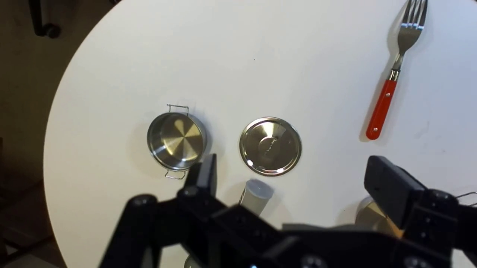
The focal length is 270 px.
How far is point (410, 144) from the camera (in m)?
0.40
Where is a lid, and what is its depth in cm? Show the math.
Pixel: (270, 142)
Endpoints: (239, 146), (301, 146)
Span in the image = 301 - 239 = 62 px
Physical span ≈ 10.0 cm
Distance = focal length * physical span / span in the image = 270 * 10.0 / 62 = 43.5 cm
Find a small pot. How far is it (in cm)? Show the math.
Pixel: (176, 131)
Endpoints: (156, 161), (196, 118)
Span in the image = sqrt((196 - 156)^2 + (161 - 118)^2) = 59 px
Physical span ≈ 10.1 cm
Distance = focal length * physical span / span in the image = 270 * 10.1 / 59 = 46.2 cm
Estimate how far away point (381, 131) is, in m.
0.40
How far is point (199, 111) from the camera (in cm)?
46.0
